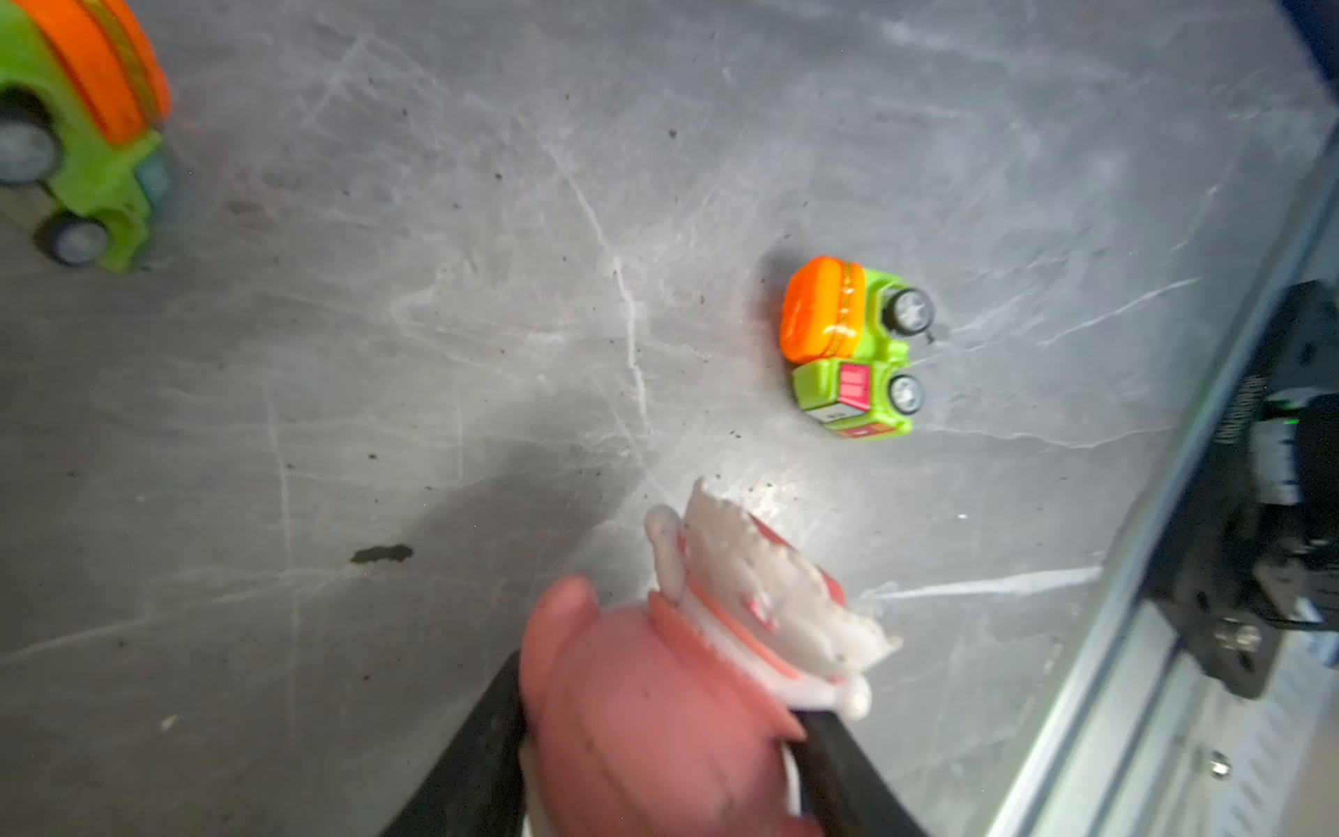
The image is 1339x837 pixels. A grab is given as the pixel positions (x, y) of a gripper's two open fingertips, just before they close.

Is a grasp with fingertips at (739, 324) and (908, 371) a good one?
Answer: Yes

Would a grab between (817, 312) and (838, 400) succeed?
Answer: No

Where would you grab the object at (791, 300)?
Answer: [[793, 239], [861, 473]]

